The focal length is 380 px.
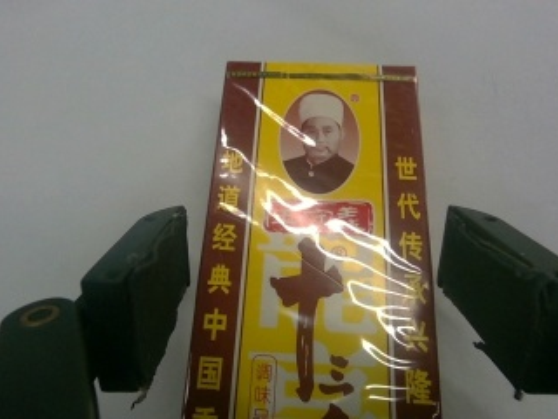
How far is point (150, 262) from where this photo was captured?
0.071 metres

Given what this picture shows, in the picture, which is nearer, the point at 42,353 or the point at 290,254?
the point at 42,353

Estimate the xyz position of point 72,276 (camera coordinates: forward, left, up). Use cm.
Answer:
(12.5, 6.9, -2.2)

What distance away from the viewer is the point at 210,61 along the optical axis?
151 millimetres

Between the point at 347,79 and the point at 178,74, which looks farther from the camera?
the point at 178,74

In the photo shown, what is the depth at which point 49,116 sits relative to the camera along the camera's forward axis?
0.146m

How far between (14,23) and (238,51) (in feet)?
0.322

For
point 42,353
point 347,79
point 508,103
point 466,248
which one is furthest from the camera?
point 508,103

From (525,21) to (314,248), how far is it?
13.6 centimetres

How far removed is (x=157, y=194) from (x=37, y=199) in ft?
0.143

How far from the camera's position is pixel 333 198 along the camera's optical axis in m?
0.102

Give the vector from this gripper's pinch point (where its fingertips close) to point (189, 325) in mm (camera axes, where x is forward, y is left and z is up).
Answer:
(6, 38, -28)

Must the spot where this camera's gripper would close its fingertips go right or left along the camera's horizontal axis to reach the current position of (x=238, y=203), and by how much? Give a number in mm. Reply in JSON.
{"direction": "left", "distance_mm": 21}

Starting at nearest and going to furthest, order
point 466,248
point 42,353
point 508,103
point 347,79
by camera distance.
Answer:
point 42,353 < point 466,248 < point 347,79 < point 508,103

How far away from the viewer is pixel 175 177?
0.135m

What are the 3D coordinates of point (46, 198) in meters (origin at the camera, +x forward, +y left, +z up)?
(0.135, 0.083, 0.004)

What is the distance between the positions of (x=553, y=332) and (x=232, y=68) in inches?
4.08

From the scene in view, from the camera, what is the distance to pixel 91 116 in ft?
0.476

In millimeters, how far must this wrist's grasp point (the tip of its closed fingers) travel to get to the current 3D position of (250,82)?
50

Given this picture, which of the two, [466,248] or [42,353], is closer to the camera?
[42,353]

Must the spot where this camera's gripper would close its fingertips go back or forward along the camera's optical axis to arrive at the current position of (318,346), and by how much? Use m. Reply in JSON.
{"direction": "back", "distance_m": 0.022}

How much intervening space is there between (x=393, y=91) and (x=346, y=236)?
1.85 inches

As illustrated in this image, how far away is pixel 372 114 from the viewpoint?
0.360 ft

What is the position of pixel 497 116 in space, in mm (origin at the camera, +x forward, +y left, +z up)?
(138, -81, 34)

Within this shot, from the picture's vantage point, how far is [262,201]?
0.336ft

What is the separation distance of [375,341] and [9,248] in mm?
123

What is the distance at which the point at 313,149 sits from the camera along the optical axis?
107 mm
